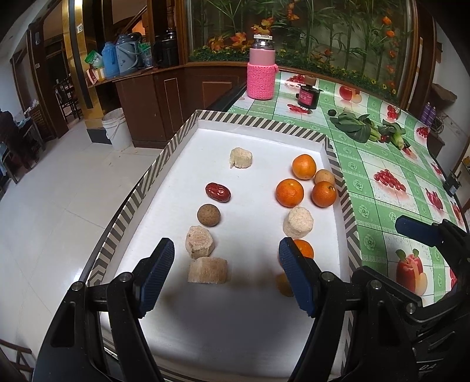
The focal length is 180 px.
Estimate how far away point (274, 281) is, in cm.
14.6
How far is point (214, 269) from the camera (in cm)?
13.2
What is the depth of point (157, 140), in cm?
148.7
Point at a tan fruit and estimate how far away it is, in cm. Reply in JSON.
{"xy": [323, 175], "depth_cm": 20.7}
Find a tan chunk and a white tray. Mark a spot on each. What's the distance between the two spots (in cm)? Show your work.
Tan chunk: at (206, 269), depth ≈ 13.0 cm
White tray: at (237, 328), depth ≈ 11.8 cm
Difference in the image plane ≈ 5.7 cm
Depth difference = 13.0 - 11.8 = 1.2 cm
Distance = √(difference in the image plane² + depth difference²) = √(5.7² + 1.2²) = 5.8 cm
